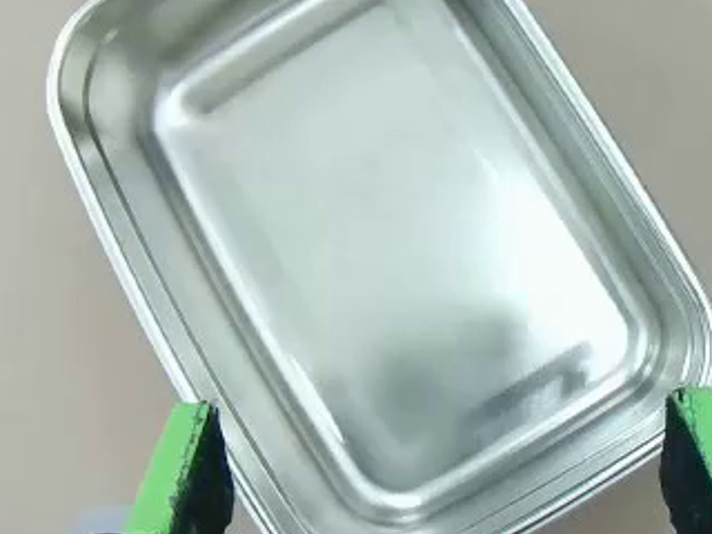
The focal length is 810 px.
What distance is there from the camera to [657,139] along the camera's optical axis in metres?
0.236

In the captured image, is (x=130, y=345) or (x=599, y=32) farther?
(x=130, y=345)

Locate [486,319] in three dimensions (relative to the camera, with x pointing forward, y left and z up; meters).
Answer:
(0.246, -0.040, -0.016)

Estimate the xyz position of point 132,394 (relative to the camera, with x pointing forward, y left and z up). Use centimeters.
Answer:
(27.2, 7.8, -4.5)

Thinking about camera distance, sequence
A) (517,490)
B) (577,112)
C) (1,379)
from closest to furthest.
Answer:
(577,112) < (517,490) < (1,379)

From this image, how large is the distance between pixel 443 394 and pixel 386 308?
0.032 metres

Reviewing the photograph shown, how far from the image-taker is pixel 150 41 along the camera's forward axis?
0.248 meters

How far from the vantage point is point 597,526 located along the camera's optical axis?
23.7 centimetres

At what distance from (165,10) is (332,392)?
13.0 centimetres

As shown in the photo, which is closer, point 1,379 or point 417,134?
point 417,134

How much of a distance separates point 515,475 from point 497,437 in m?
0.014

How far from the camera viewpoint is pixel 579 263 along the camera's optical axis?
24.0 centimetres

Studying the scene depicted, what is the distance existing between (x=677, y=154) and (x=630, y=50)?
0.037 m

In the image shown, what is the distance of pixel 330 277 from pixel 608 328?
88 millimetres

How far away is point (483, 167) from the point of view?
0.247m

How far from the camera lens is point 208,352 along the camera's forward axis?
0.262 meters

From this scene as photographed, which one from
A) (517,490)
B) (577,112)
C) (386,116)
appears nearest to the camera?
(577,112)

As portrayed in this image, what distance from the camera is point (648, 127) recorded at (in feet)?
0.775

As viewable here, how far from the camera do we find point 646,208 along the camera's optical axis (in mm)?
191

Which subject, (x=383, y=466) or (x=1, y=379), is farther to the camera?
(x=1, y=379)

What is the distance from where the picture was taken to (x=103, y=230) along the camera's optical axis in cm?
21.1

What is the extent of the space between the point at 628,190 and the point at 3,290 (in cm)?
22.3

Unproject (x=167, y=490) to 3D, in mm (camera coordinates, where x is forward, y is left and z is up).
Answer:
(119, 29, -34)
